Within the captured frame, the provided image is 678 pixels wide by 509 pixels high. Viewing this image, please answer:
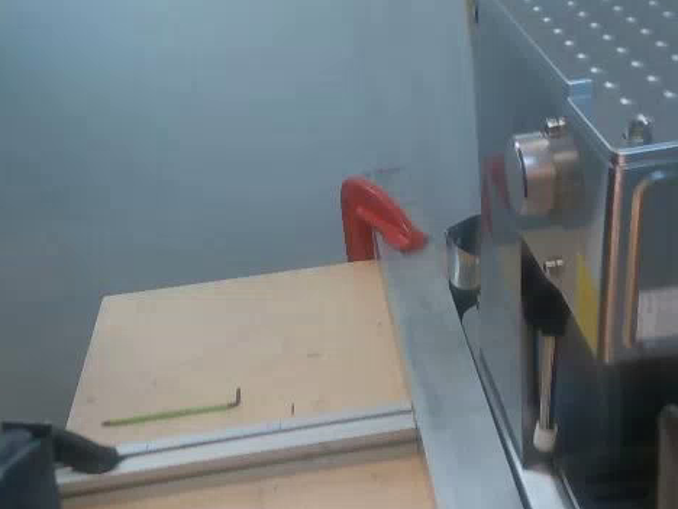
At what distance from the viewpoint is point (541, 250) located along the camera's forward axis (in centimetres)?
44.0

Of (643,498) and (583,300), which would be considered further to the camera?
(643,498)

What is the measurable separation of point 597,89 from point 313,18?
55.6cm

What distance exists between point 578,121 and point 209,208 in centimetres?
66.7

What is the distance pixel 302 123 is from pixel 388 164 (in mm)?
103

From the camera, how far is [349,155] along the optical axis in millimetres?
946

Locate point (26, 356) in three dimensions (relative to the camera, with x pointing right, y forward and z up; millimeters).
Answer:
(-385, 1083, -125)

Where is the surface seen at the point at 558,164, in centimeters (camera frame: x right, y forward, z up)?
(9.7, 39.0, 3.9)

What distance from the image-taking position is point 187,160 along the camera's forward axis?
3.129 feet

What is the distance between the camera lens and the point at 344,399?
70.0 centimetres

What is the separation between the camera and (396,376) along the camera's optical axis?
28.22 inches

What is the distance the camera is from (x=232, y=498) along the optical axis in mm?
626

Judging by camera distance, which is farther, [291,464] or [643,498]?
[291,464]

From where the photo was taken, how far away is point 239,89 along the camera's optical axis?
91.7cm

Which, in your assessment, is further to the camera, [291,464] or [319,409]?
[319,409]

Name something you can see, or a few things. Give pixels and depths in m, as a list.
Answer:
- cross rail (261, 437): 0.637 m
- round side knob (543, 171): 0.399 m
- thin steam wand (548, 379): 0.501 m
- thin green hex key (167, 414): 0.710 m
- espresso machine (638, 125): 0.331 m
- aluminium rail (435, 386): 0.629 m

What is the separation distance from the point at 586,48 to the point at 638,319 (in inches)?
5.12

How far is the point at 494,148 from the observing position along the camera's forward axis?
1.686 feet
